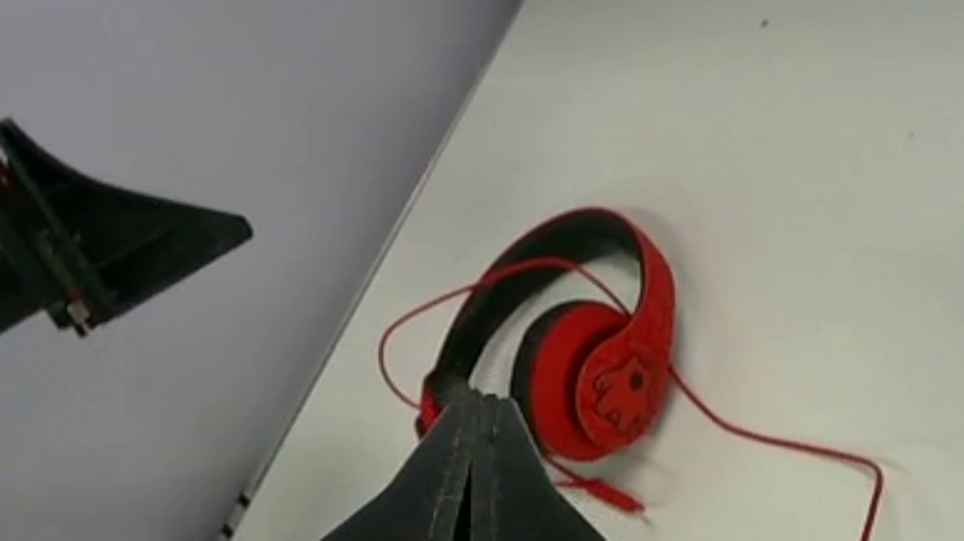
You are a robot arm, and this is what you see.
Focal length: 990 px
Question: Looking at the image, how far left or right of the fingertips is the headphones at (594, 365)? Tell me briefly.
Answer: Looks like 4.5 centimetres right.

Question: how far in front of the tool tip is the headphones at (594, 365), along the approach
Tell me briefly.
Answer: Something like 21.3 centimetres.

